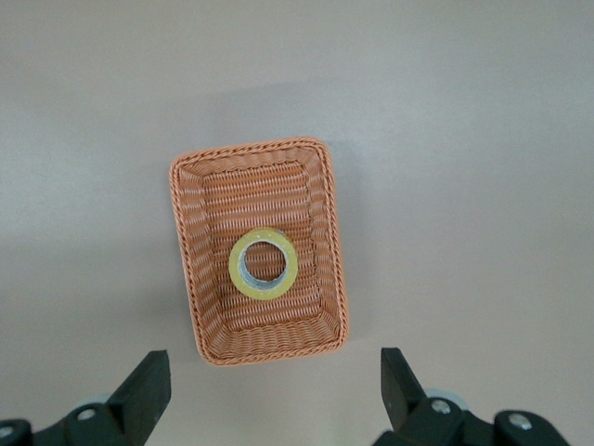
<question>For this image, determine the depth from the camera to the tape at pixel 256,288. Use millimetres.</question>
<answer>582 millimetres</answer>
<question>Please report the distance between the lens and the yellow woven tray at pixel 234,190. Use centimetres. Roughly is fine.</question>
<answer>60 centimetres</answer>
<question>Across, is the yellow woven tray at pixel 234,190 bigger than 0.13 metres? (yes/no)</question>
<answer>yes</answer>
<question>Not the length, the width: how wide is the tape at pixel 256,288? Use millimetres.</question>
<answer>110 millimetres</answer>
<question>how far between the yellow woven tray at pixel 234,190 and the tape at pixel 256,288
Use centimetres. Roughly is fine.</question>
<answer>17 centimetres</answer>
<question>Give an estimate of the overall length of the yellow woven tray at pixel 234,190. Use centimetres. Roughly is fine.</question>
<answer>34 centimetres</answer>
